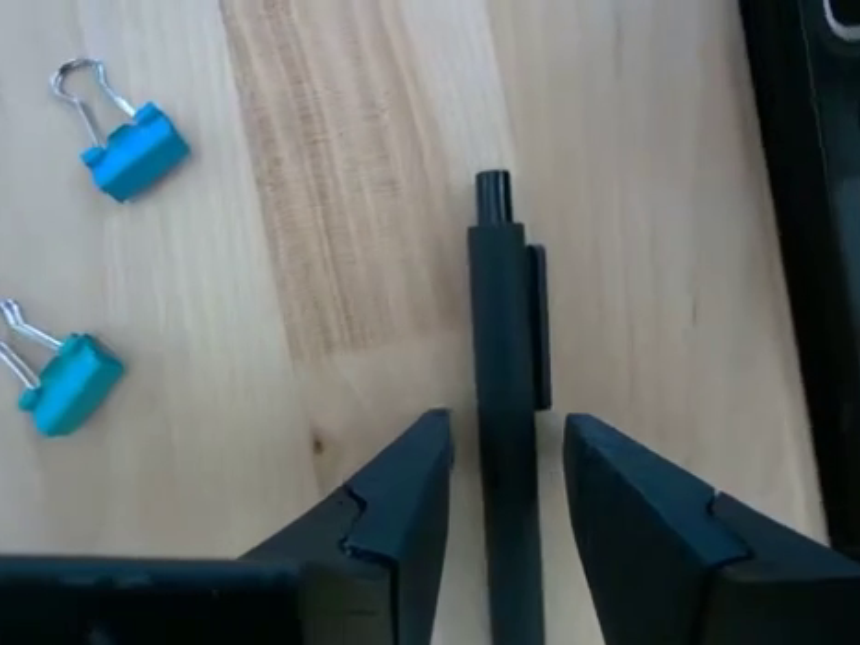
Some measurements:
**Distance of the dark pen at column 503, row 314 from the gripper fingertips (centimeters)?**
3.0 cm

